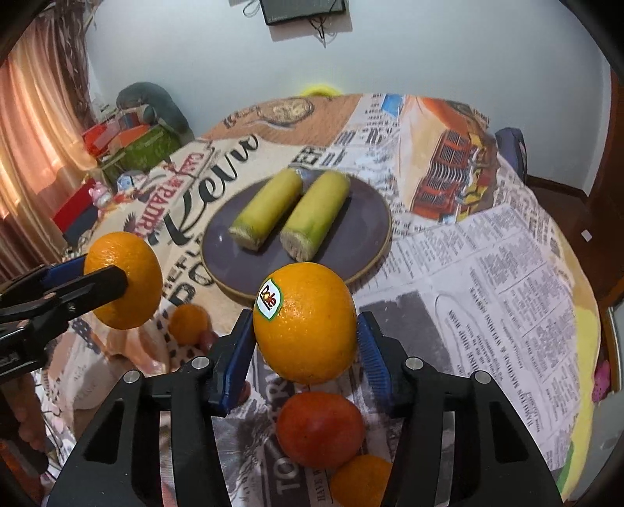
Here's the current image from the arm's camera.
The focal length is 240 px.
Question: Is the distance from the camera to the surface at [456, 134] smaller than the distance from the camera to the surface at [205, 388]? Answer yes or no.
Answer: no

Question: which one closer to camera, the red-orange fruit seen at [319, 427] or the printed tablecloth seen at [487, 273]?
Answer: the red-orange fruit

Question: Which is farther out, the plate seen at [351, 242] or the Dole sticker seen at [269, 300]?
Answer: the plate

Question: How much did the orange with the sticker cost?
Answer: The photo doesn't show a price, so I can't tell what the orange cost.

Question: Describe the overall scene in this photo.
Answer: A black gripper is reaching over a table covered with a newspaper-print cloth, with a stickered orange between its jaws. Other round fruits lie nearby, and a dark plate holds two thick green stalk-like pieces. Behind the table are a pale wall, a shiny orange-toned curtain and a pile of colourful items.

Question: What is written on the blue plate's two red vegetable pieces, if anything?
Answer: The two vegetable pieces on the plate are green and pale yellow, not red, and no writing is visible on them.

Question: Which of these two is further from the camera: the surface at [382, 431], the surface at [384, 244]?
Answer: the surface at [384, 244]

